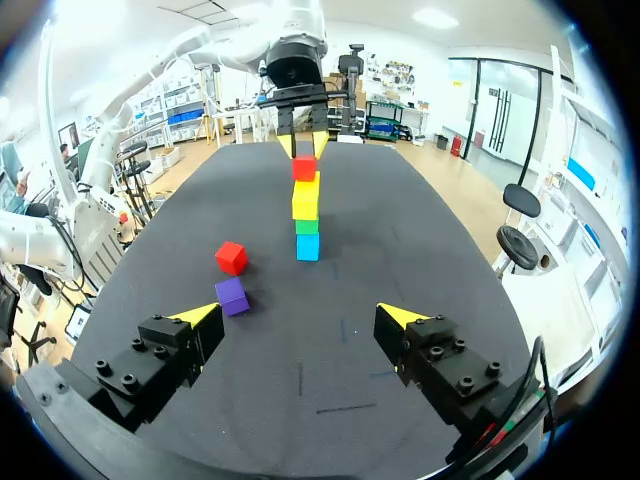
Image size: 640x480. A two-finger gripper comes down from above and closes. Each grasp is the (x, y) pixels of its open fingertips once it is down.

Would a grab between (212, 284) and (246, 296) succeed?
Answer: No

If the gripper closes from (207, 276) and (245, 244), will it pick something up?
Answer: Yes

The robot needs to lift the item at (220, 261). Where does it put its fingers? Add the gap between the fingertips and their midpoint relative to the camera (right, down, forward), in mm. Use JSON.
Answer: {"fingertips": [[212, 265], [256, 259]], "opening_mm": 65, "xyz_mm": [-101, 41, 280]}

